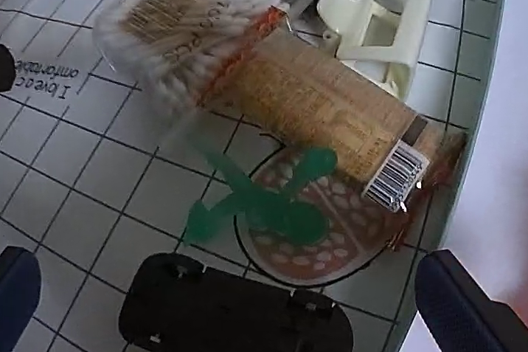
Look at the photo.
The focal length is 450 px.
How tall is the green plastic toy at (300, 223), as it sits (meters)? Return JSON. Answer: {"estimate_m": 0.033}
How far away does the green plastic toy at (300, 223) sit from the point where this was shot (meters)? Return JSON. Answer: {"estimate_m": 0.164}
